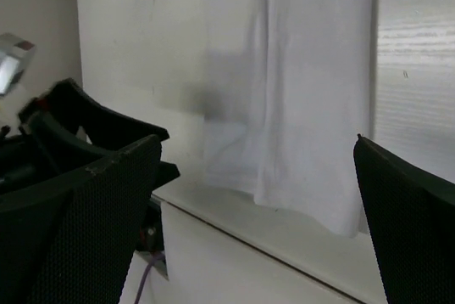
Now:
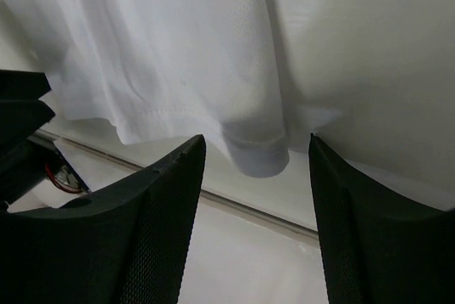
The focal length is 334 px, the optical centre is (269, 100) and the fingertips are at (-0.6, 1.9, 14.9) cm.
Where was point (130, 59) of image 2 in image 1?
[279, 155]
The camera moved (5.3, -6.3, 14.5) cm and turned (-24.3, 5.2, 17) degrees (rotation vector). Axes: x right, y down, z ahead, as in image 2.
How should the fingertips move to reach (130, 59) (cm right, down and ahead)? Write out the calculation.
Same point in image 1: (279, 155)
Lens distortion: small
With the camera's turn undone = (279, 155) rotated by (24.3, -5.2, -17) degrees = (243, 12)
Shift in x = 243 − 130 = 113 px
Pixels from centre = 243 − 269 = -26 px
Depth = (focal length × move right − pixels from centre × move ahead) ÷ shift = (334 × 5.3 − (-26) × 14.5) ÷ 113 = (1770.2 − (-377)) ÷ 113 = 2147.2 ÷ 113 = 19.0 cm
Right of the camera = (x − centre x) × depth ÷ focal length = (130 − 269) × 19.0 ÷ 334 = -7.9 cm
Down from the camera = (y − centre y) × depth ÷ focal length = (59 − 100) × 19.0 ÷ 334 = -2.3 cm
Offset = (right, down, depth) − fingertips = (-7.9, -2.3, 19.0) − (-0.6, 1.9, 14.9) = (-7.3, -4.2, 4.1) cm
Is that point where the fingertips would close? no
